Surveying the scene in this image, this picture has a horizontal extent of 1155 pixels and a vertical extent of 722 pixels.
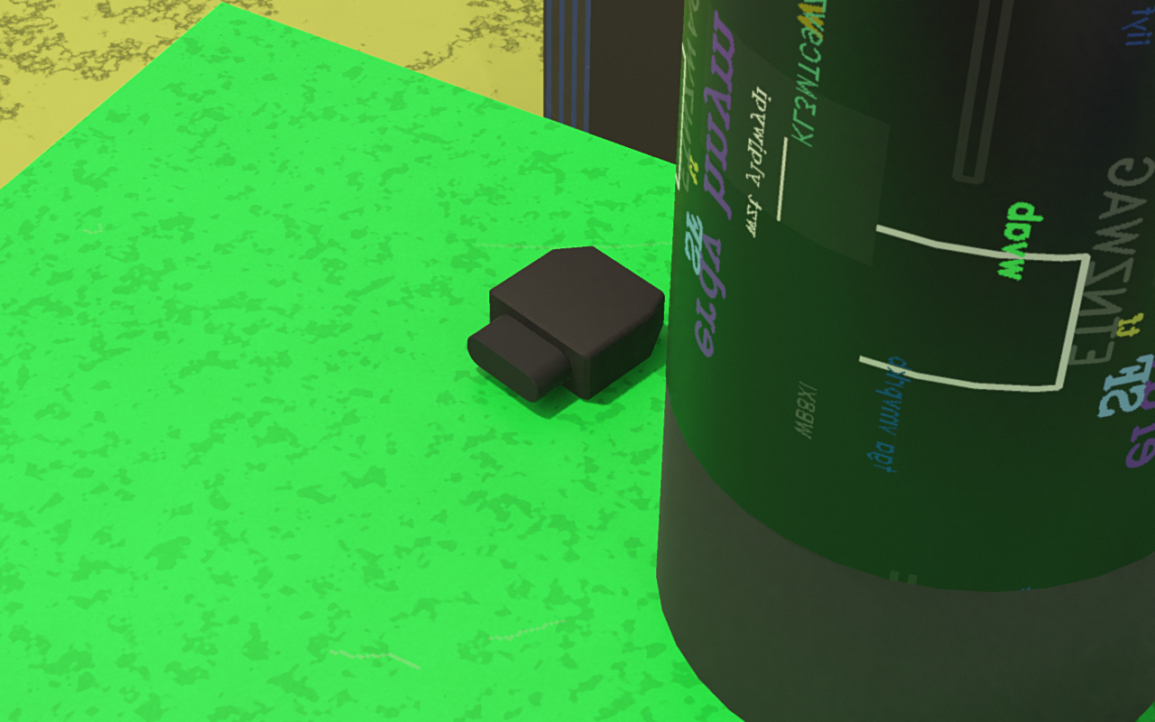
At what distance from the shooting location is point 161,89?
0.421 m

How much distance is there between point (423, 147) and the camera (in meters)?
0.410

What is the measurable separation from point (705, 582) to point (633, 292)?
0.071 metres

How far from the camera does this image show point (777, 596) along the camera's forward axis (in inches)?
11.74

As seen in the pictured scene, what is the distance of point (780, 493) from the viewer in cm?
28.6

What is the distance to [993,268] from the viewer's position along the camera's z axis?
0.249m

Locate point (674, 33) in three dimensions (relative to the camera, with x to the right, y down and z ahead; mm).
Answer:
(25, -86, 614)

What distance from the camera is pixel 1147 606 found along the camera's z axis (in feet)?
0.979

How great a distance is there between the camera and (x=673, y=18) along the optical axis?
2.004ft

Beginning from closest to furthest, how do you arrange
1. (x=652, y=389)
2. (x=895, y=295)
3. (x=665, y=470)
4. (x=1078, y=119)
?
(x=1078, y=119), (x=895, y=295), (x=665, y=470), (x=652, y=389)

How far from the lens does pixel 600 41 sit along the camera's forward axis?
62.9 cm

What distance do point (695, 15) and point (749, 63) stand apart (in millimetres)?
14

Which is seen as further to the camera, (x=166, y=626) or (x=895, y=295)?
(x=166, y=626)

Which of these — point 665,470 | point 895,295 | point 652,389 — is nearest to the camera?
point 895,295

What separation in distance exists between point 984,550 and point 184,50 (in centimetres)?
20.9

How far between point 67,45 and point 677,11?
1.493 metres

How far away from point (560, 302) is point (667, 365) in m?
0.061

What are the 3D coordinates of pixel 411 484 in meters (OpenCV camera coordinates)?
(-0.025, 0.018, 0.351)

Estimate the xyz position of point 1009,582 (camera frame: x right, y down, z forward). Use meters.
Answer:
(0.052, 0.027, 0.283)

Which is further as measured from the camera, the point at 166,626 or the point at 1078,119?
the point at 166,626

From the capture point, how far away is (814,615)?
296mm

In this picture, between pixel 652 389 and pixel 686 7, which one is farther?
pixel 652 389

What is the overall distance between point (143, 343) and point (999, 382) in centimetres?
16.2
